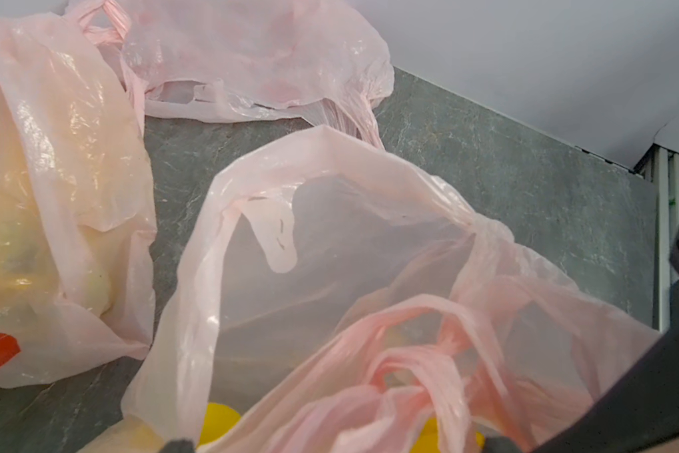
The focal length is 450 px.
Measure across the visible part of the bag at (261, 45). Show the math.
True size ≈ 32.5 cm
Edge pixels: (68, 6), (393, 72)
Apparent size = √((393 − 68)² + (72 − 6)²) = 332 px
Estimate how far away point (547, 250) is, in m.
0.438
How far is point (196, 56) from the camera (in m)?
0.495
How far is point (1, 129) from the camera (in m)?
0.251
